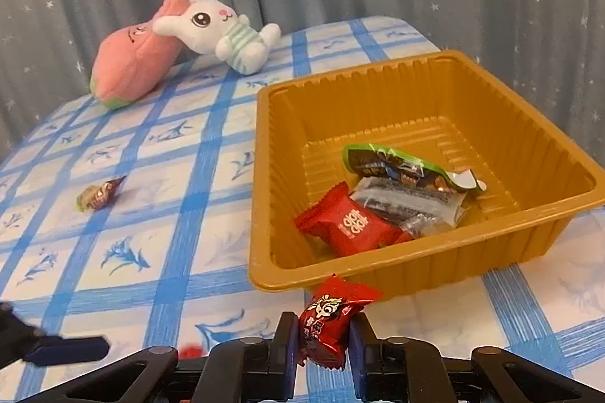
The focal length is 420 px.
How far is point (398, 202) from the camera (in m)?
0.282
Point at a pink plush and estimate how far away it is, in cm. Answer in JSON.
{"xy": [132, 61], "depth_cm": 57.9}
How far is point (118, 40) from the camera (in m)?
0.587
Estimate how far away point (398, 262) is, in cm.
19.6
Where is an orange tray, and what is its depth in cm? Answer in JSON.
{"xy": [435, 267], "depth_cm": 22.5}
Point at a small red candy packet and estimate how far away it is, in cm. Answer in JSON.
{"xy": [331, 319], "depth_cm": 13.0}
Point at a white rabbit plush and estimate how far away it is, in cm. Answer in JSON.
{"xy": [218, 30], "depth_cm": 56.1}
